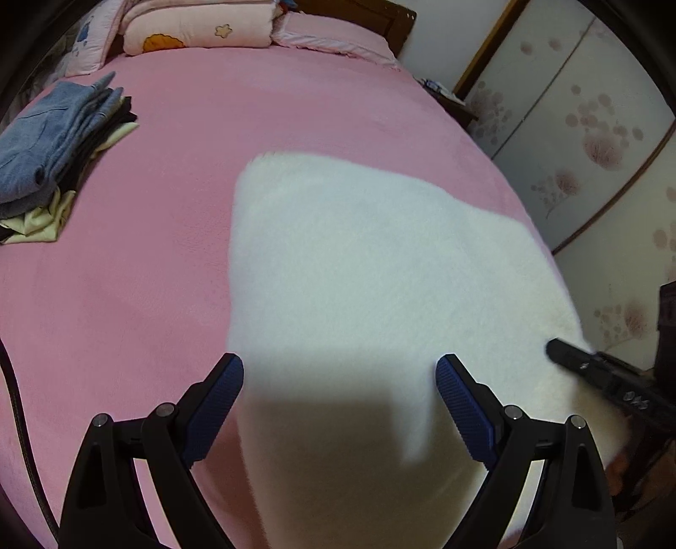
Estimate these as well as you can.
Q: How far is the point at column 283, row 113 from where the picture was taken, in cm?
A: 38.2cm.
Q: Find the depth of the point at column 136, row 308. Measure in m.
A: 0.163m.
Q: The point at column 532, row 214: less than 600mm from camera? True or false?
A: False.
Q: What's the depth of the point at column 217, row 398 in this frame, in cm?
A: 8.5cm.
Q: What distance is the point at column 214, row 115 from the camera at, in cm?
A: 32.8cm.
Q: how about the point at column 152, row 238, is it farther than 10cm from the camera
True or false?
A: True.
